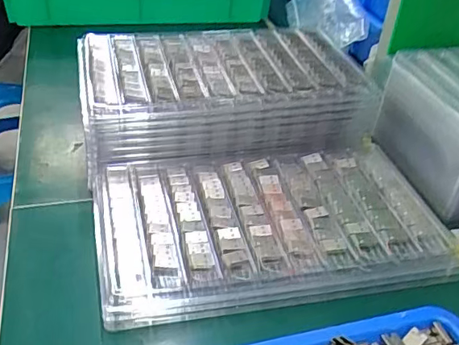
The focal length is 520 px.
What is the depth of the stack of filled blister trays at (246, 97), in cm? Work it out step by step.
Edge pixels: (81, 114), (377, 87)
True span ≈ 32.2 cm
Span in pixels = √((377 - 81)² + (114 - 87)²) = 297 px
Distance = focal length × true span / span in pixels = 520 × 32.2 / 297 = 56.4 cm
